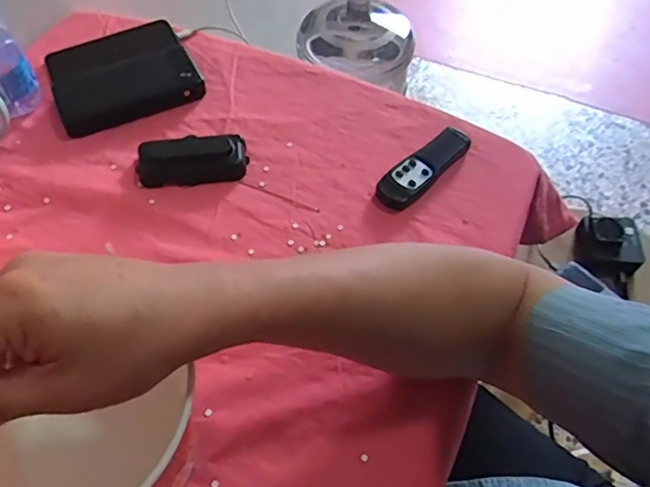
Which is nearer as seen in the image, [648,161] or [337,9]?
[337,9]

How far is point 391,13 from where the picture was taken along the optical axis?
1.381 meters

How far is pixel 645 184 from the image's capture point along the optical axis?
1692 millimetres

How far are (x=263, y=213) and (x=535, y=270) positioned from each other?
250 mm

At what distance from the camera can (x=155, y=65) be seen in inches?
25.69

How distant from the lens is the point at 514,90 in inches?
74.18

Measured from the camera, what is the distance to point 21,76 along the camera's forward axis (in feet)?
1.932

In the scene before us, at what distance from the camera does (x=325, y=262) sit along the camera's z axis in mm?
341

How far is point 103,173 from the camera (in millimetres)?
568

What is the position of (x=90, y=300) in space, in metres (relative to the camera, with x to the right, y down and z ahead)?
(-0.105, 0.026, 0.254)

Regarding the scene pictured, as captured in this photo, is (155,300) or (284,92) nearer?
(155,300)

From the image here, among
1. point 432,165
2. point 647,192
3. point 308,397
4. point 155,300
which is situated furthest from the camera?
point 647,192

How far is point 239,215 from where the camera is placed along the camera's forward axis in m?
0.551

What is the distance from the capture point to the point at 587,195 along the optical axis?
1640 millimetres

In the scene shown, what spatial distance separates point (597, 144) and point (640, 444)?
1628 mm

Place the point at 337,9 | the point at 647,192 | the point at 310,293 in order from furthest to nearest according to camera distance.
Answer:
the point at 647,192, the point at 337,9, the point at 310,293

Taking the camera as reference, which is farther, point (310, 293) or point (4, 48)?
point (4, 48)

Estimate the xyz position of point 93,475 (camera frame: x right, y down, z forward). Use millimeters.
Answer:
(-172, 173, 420)

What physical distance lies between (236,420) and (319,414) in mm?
64

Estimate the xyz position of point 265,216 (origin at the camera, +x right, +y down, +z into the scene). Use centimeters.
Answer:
(-5.7, -2.6, 55.2)

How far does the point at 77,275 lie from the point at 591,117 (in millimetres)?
1913

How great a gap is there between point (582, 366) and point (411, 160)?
0.281 metres

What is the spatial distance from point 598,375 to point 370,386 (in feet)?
0.554
